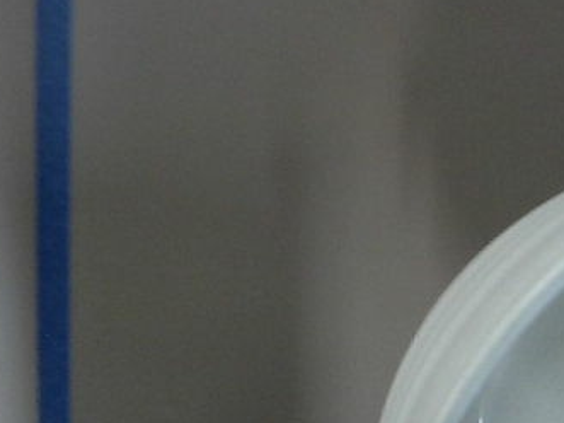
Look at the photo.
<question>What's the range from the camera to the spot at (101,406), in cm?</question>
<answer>approx. 25.6 centimetres</answer>
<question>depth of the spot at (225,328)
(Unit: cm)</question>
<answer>approx. 25.3 centimetres</answer>
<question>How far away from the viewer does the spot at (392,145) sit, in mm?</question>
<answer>approx. 244 millimetres</answer>
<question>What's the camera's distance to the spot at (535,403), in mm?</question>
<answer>approx. 182 millimetres</answer>
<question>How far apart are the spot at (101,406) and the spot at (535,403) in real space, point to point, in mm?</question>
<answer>approx. 140 millimetres</answer>
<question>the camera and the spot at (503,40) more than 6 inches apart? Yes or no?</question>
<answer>yes</answer>
